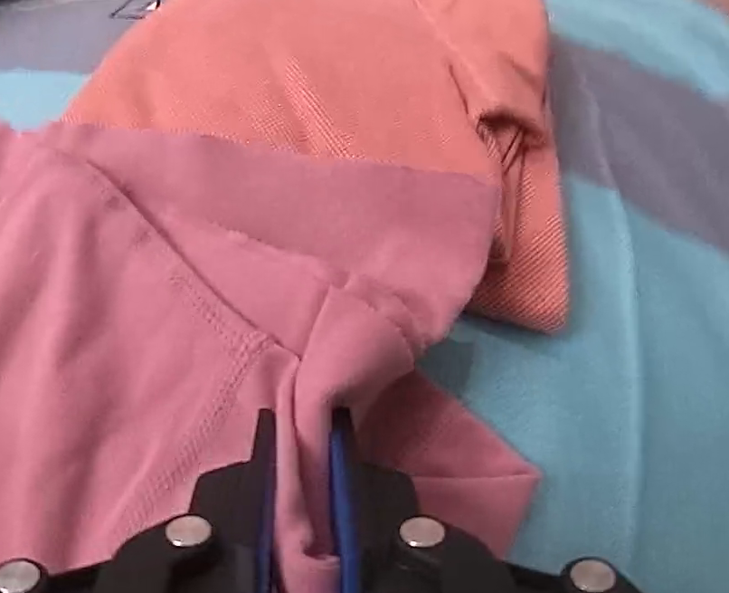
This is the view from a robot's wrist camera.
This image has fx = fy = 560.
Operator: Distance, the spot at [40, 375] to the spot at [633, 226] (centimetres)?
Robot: About 23.2 centimetres.
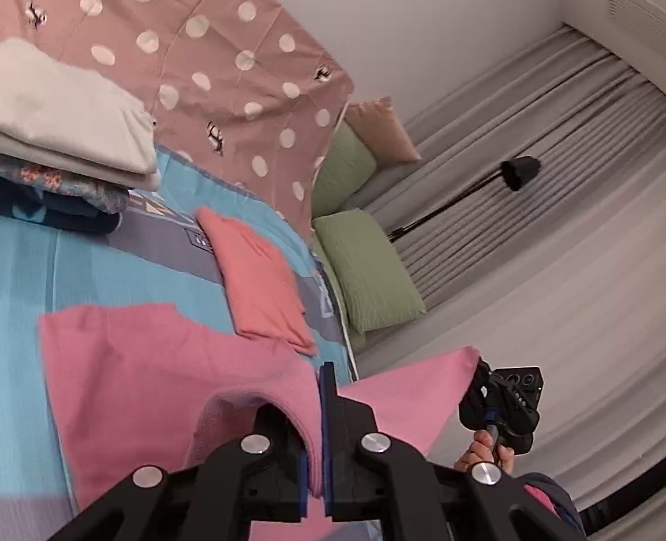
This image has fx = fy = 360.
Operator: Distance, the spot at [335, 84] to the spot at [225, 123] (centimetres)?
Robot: About 56.1 centimetres.
